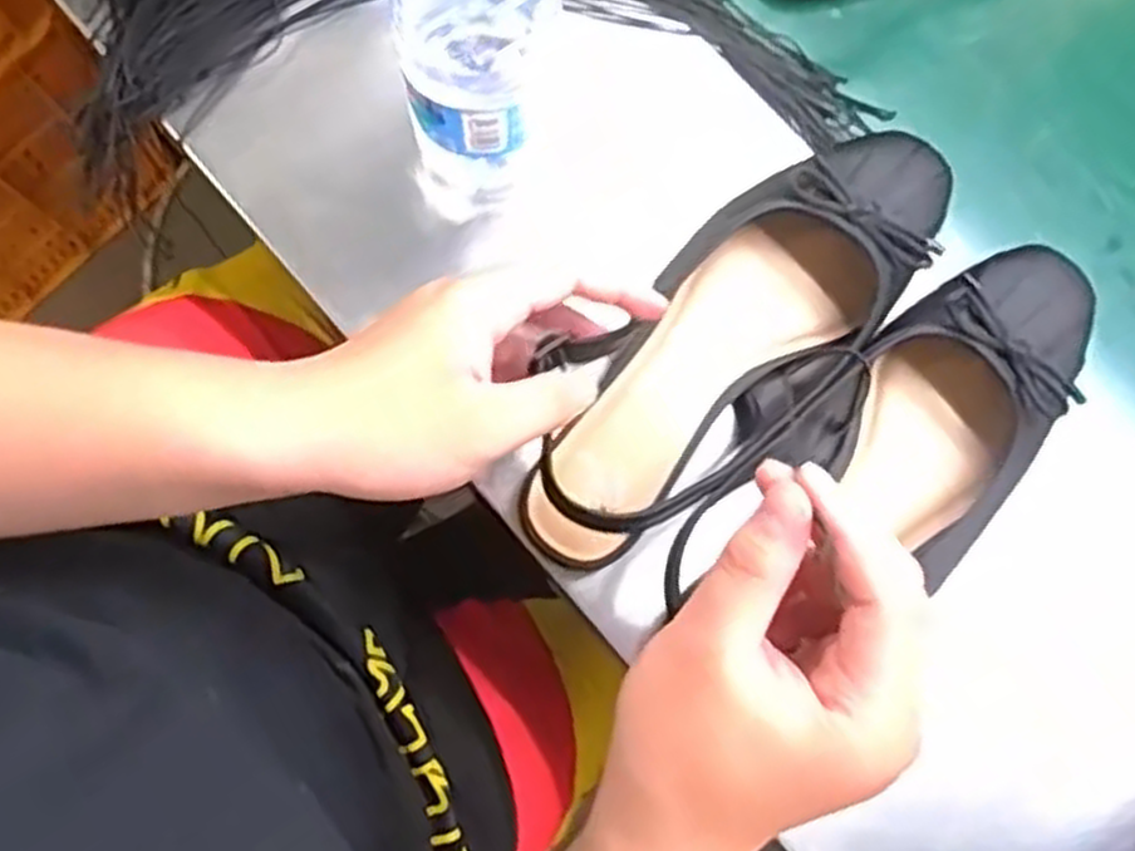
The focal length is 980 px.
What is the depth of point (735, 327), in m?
0.42
